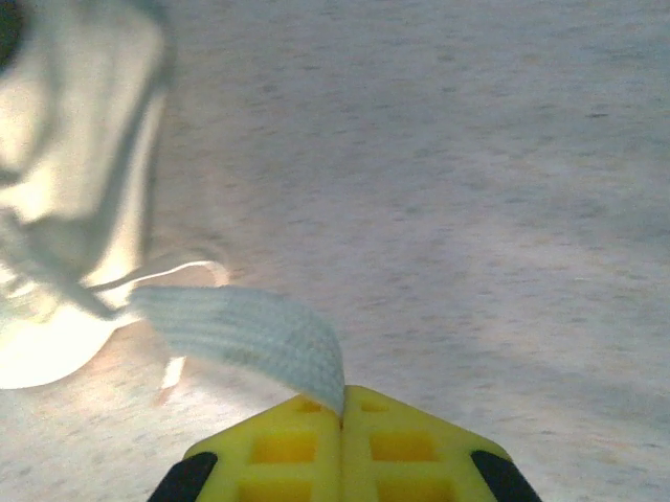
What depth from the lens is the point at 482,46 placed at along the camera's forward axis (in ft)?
0.71

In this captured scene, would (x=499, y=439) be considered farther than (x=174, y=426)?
No

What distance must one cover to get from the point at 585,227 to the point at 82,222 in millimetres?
264

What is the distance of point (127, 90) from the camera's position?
8.99 inches

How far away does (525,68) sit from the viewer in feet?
0.69

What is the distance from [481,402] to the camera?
0.698ft

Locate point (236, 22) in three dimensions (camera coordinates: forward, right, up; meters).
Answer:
(0.248, -0.061, 0.142)

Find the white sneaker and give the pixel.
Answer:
(73, 209)

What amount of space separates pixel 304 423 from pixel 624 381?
0.643 feet

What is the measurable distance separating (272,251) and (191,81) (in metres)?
0.12

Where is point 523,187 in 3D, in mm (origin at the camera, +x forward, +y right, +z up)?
(210, 97, 35)

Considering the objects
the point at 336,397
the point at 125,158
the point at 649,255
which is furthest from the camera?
the point at 125,158

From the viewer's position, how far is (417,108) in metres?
0.22

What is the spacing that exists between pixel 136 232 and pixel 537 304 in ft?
0.76

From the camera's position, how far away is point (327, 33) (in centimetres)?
23.5

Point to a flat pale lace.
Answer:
(240, 329)

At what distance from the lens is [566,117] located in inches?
8.14

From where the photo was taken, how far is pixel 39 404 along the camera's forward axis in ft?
0.90
